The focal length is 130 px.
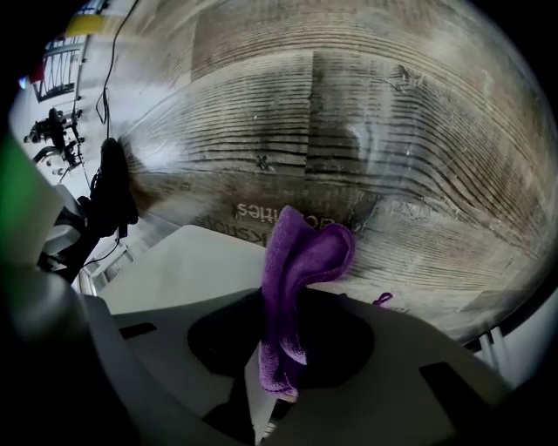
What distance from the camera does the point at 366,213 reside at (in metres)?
0.097

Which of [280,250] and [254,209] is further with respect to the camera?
[254,209]

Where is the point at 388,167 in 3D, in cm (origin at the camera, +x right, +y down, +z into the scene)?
(7.6, -4.0, 7.4)

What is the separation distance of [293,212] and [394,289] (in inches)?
6.60

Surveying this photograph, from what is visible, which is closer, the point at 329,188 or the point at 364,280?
the point at 329,188

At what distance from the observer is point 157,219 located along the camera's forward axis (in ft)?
0.814

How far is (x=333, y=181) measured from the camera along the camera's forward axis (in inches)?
3.70

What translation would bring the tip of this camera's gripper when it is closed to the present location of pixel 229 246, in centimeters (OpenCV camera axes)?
(-5.9, -2.4, 5.8)

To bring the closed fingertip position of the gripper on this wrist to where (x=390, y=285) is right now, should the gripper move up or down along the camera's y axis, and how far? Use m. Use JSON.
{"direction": "down", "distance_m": 0.023}

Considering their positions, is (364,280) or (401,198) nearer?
(401,198)

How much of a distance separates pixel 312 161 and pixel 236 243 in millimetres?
132

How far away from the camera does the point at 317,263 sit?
9.5 centimetres

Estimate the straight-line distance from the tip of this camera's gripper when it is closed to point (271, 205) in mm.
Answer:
73

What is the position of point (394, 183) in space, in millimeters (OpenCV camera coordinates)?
(84, -30, 77)

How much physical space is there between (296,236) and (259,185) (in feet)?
0.186

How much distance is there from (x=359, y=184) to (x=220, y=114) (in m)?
0.130

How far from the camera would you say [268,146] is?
95mm

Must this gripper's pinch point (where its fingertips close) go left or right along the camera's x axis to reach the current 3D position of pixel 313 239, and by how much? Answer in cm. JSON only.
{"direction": "right", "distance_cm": 3.3}

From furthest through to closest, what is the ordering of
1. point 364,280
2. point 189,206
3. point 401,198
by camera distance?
point 189,206
point 364,280
point 401,198

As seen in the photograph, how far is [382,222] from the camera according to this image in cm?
9.6

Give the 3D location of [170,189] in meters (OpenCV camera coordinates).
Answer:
(-0.172, -0.054, 0.168)

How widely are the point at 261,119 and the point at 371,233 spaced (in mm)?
132

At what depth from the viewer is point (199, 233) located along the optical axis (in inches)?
7.02

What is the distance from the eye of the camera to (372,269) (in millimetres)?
124

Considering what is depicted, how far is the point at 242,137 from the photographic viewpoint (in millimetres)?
97

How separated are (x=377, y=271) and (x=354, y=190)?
9.9cm

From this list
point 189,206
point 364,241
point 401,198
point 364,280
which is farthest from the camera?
point 189,206
